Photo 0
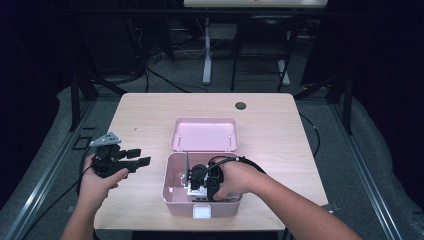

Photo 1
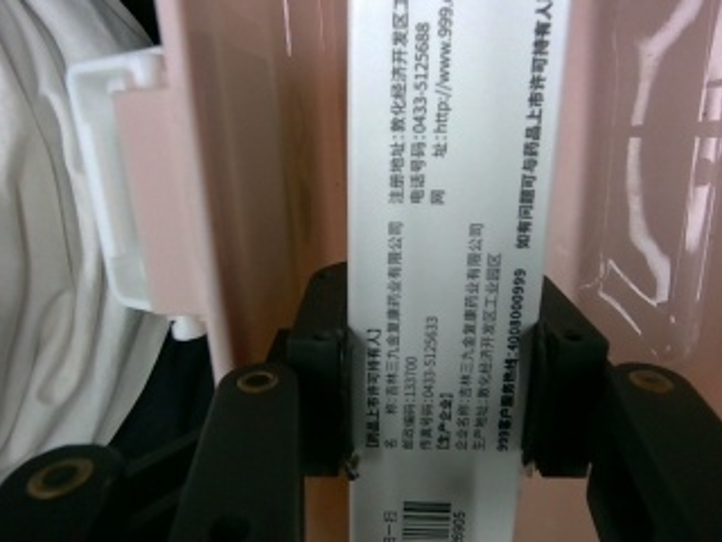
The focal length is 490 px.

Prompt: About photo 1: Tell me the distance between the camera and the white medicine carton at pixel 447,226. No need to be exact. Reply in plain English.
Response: The white medicine carton at pixel 447,226 sits about 7 cm away.

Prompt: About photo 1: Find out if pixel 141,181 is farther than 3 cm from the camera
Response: Yes

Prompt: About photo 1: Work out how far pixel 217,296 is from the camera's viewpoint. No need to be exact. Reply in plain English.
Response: Roughly 7 cm from the viewpoint.

